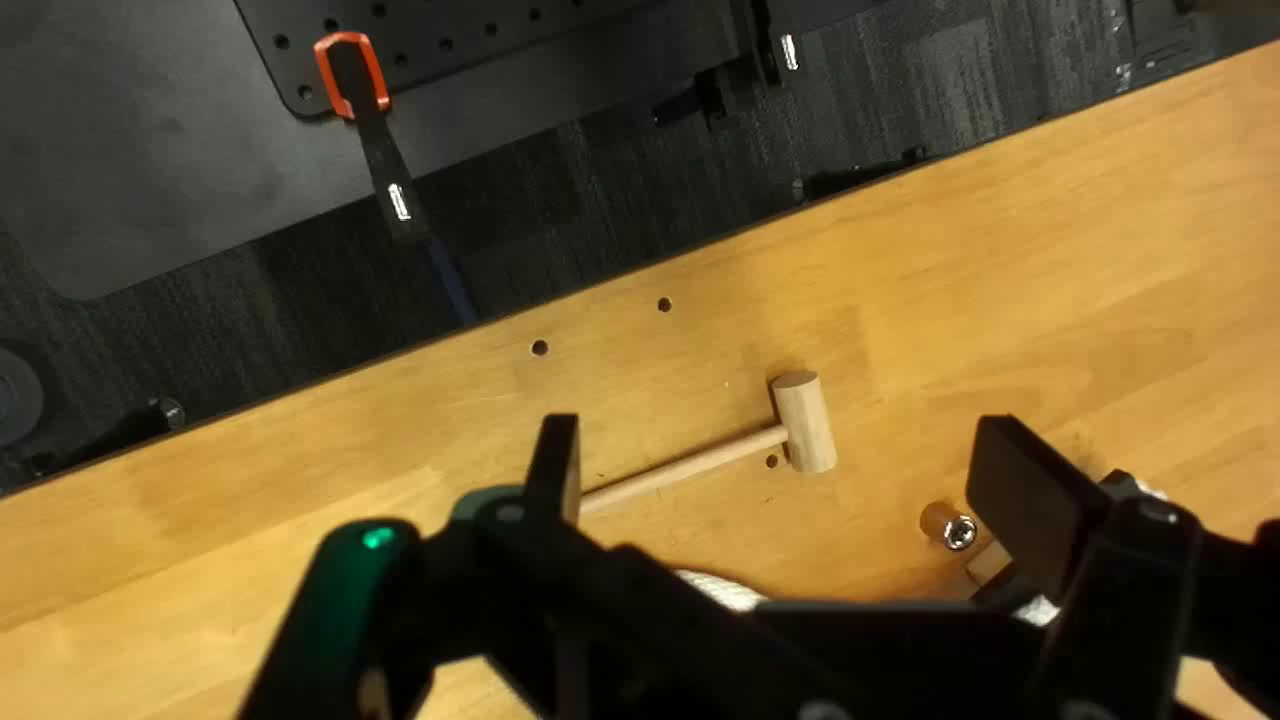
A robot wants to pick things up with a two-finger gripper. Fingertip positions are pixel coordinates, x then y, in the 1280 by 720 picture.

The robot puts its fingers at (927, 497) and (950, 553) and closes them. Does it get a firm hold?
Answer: Yes

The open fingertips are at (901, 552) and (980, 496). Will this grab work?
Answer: Yes

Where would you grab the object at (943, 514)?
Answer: [[925, 551], [959, 493]]

